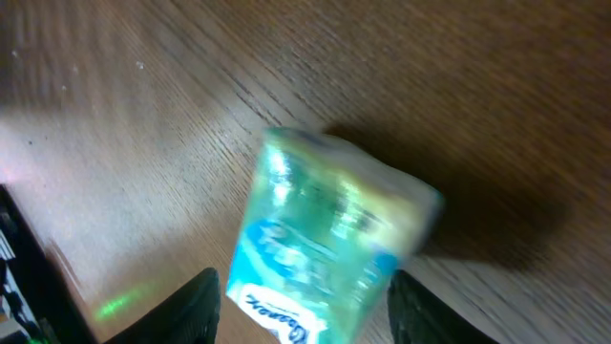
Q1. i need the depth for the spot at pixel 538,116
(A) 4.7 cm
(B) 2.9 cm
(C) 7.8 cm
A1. C

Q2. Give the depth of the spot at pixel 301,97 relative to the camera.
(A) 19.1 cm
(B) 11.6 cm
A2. B

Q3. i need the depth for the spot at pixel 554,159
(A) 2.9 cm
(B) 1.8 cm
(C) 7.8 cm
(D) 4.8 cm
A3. C

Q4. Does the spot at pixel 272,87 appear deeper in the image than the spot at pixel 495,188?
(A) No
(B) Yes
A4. B

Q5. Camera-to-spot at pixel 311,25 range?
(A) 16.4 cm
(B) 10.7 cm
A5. B

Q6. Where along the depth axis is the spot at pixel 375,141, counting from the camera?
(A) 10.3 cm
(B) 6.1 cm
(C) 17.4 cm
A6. A

